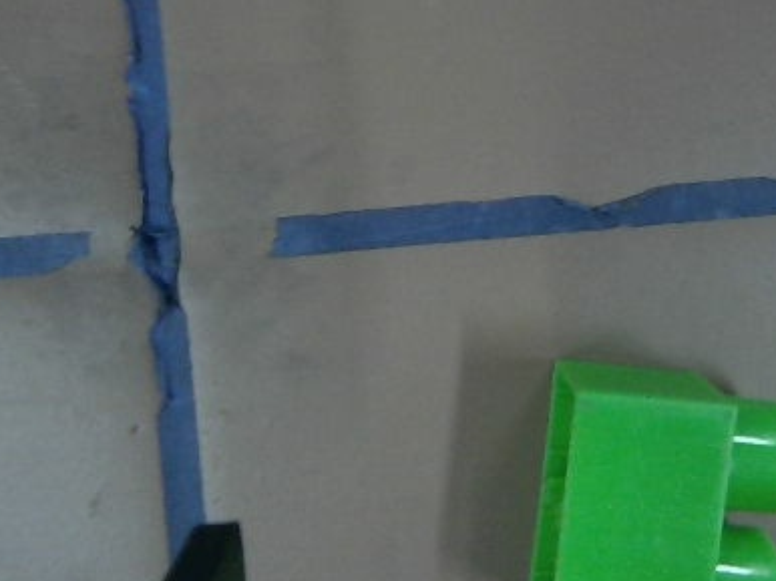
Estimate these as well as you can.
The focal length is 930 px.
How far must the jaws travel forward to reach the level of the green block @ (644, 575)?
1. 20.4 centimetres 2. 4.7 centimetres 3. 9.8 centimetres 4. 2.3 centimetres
2
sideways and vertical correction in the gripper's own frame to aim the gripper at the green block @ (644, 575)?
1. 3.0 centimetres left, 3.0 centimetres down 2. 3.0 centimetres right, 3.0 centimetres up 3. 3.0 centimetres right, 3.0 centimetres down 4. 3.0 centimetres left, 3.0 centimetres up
3
